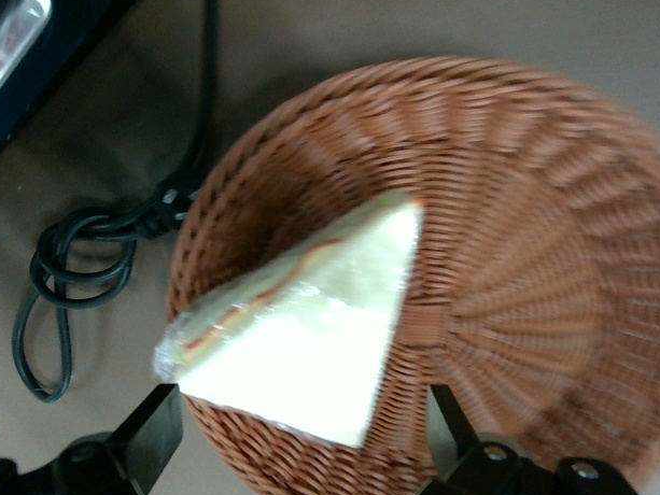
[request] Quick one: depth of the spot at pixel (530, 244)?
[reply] The camera is 241 millimeters from the spot at pixel (530, 244).
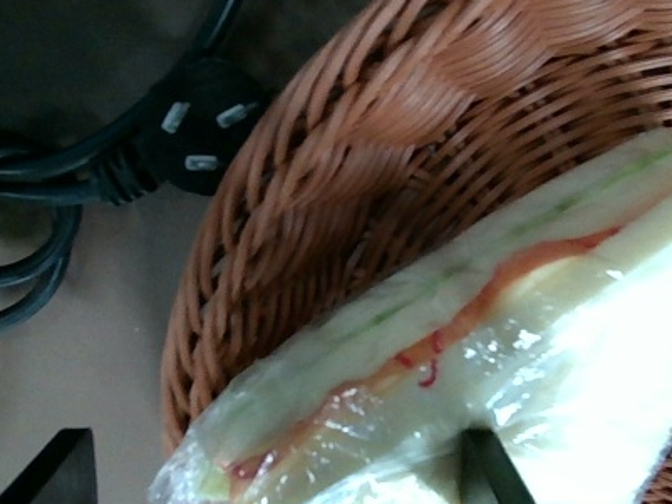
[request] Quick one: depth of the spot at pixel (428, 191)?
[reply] The camera is 183 millimeters from the spot at pixel (428, 191).
